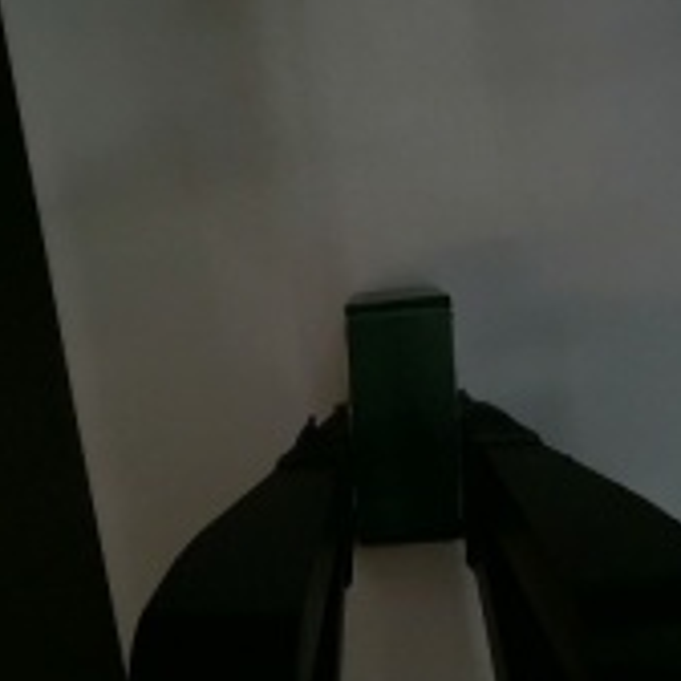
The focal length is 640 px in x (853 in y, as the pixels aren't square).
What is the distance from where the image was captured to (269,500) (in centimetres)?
9.9

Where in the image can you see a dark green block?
(407,358)

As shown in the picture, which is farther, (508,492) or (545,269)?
(545,269)

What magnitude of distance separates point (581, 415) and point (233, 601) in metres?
0.110

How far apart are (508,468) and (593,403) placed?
64 millimetres

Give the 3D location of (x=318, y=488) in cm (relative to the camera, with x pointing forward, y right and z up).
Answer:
(10.3, -0.4, -1.8)

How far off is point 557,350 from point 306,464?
0.253ft

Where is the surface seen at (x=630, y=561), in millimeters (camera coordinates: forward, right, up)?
(76, 36, -21)

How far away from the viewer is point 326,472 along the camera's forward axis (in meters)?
0.107

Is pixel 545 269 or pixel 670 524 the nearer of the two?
pixel 670 524

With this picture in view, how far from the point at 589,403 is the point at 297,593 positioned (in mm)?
105

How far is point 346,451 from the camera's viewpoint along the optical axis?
0.121 metres

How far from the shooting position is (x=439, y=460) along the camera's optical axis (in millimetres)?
132

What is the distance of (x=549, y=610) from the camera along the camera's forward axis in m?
0.084

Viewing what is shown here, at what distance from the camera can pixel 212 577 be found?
8.0 cm

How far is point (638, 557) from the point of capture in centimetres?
7.7

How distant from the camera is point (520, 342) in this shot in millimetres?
157

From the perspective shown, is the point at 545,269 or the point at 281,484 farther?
the point at 545,269
